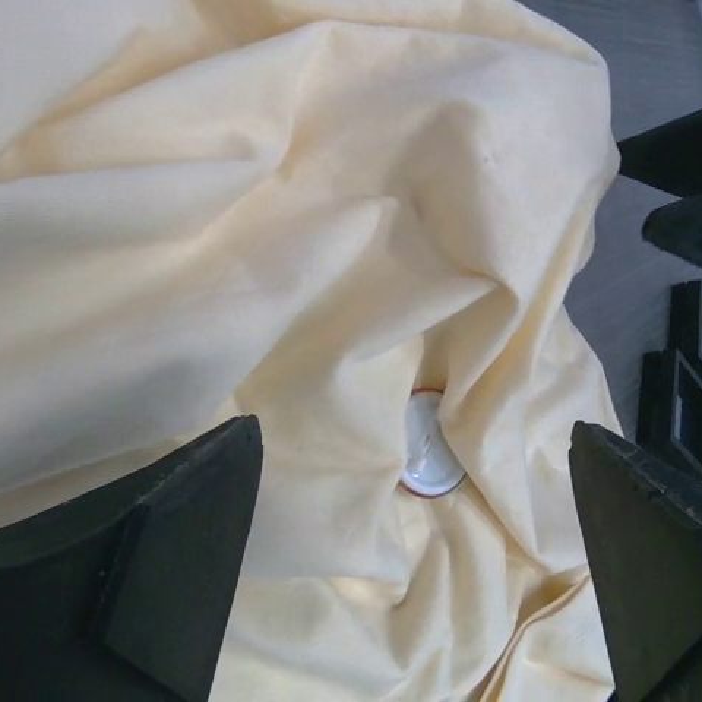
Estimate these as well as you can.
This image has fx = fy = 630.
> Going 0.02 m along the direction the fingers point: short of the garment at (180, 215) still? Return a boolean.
true
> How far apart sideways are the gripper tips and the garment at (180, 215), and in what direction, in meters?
left 0.056 m
